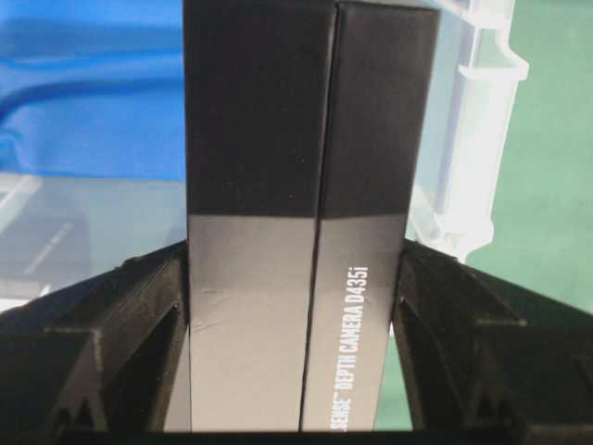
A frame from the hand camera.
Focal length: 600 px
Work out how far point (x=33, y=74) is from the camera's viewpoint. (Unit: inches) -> 14.8 in
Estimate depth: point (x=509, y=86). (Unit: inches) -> 9.7 in
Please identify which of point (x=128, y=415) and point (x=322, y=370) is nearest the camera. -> point (x=128, y=415)
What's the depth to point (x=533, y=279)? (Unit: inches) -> 18.7 in
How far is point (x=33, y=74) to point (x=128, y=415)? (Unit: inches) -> 12.5 in
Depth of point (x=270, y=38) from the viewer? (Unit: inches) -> 4.4 in
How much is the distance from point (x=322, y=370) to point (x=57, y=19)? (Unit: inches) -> 12.0 in
